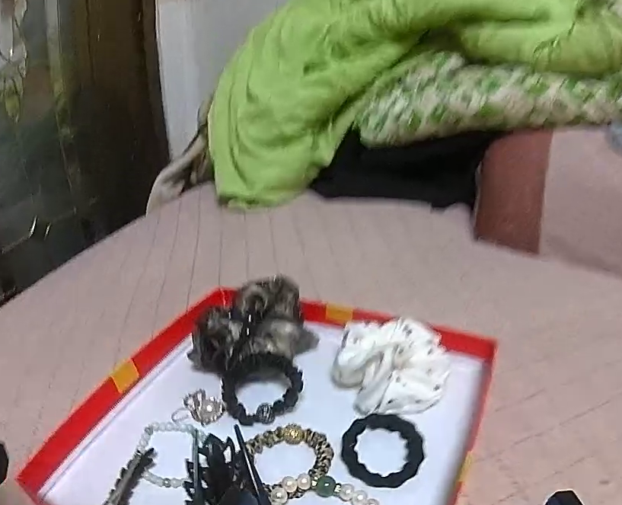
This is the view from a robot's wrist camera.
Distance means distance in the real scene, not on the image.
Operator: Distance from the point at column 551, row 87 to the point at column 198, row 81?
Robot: ~93.2 centimeters
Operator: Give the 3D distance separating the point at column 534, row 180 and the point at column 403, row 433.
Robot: ~43.1 centimeters
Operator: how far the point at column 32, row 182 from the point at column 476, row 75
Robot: ~90.7 centimeters
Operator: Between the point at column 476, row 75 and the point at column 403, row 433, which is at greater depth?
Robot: the point at column 476, row 75
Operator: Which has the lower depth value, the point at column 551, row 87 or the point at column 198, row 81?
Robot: the point at column 551, row 87
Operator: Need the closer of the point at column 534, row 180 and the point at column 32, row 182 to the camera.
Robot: the point at column 534, row 180
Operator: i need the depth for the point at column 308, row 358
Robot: ~37.3 centimeters
